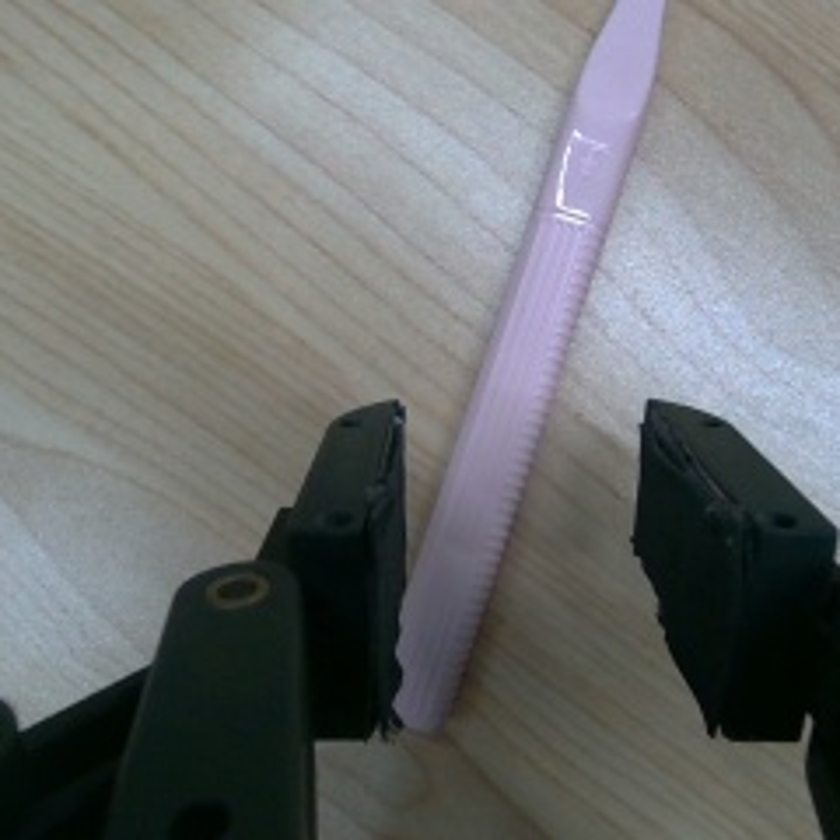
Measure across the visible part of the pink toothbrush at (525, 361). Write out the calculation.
Physical span ≈ 1.2 cm
Edges: (491, 349), (557, 372)
Span in pixels = √((557 − 491)² + (372 − 349)²) = 70 px
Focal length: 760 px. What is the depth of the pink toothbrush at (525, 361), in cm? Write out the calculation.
Depth = focal length × physical span ÷ span in pixels = 760 × 1.2 ÷ 70 = 13.0 cm
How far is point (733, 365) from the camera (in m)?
0.13
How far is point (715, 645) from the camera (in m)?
0.08
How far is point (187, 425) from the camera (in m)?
0.13
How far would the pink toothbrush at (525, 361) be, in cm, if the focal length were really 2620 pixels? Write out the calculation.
Depth = focal length × physical span ÷ span in pixels = 2620 × 1.2 ÷ 70 = 44.9 cm
